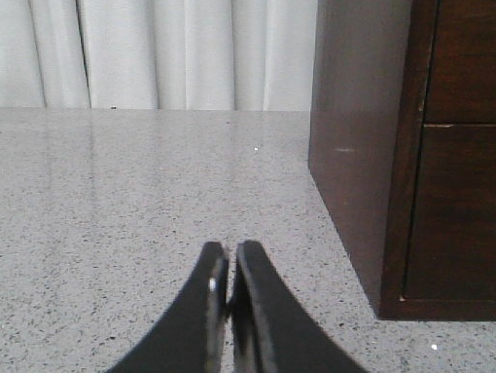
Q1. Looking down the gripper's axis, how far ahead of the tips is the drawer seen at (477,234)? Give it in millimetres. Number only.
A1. 123

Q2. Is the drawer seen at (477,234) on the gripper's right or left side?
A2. right

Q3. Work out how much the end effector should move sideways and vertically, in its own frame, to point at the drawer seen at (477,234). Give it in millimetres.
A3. 132 right, then 65 down

